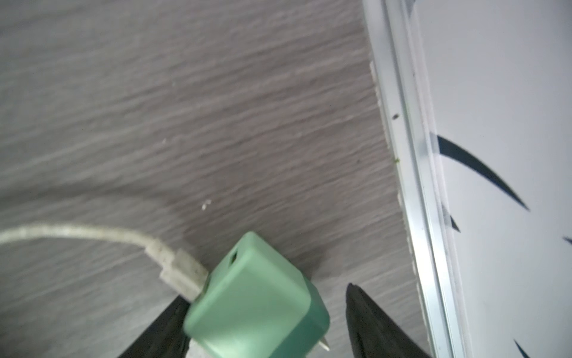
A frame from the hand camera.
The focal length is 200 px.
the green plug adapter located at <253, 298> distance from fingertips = 0.9 inches
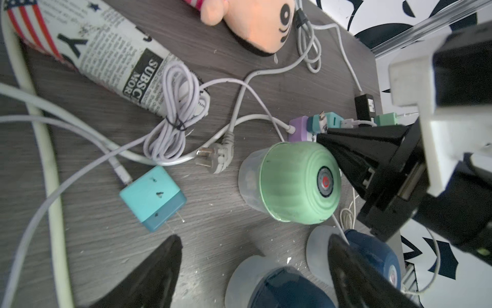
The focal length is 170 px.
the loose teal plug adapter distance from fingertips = 4.3 inches
